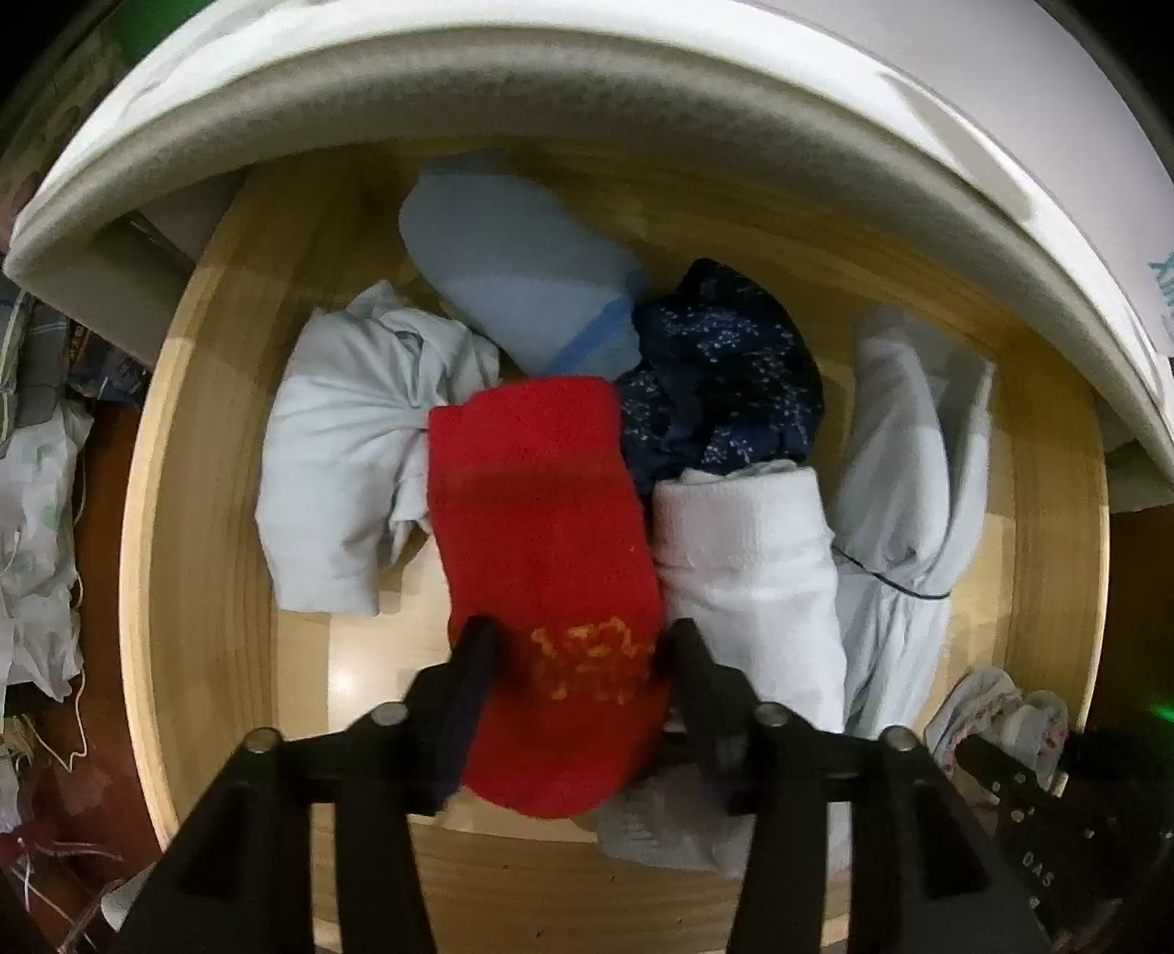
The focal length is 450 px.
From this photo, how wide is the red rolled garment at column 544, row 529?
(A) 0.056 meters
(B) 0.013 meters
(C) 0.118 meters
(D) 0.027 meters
A
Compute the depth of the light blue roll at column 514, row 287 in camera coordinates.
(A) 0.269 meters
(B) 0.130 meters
B
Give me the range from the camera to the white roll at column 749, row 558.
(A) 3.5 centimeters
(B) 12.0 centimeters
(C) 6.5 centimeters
B
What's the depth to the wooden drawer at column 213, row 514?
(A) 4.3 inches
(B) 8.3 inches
A
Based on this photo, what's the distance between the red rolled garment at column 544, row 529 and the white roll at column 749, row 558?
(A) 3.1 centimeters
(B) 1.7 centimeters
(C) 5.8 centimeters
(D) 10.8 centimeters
C
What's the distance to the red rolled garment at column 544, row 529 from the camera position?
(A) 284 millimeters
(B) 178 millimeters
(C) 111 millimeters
C
